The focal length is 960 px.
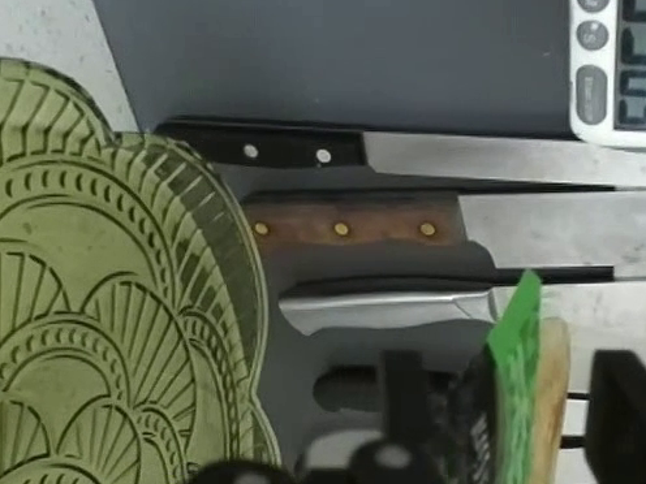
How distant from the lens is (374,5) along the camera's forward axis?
41.1 centimetres

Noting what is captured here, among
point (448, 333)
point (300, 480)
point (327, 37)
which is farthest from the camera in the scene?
point (448, 333)

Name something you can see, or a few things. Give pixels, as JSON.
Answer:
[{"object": "green packet", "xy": [519, 403]}]

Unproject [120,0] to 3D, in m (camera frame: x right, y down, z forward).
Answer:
(-0.094, -0.112, 0.453)

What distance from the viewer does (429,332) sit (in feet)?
1.65

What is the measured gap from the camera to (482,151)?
0.42 metres

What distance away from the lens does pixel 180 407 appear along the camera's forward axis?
1.087 ft

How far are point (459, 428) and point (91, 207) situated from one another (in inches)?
5.57

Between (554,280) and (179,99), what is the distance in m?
0.20

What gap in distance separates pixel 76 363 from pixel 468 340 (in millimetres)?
269

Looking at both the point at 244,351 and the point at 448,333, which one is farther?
the point at 448,333

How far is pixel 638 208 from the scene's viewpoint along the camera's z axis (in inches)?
16.40

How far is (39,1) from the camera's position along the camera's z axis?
423 mm

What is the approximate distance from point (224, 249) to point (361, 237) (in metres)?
0.13

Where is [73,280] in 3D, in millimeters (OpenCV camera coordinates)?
(-71, 11, 273)

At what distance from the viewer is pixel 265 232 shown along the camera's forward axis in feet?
1.60

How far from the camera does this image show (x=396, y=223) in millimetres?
454
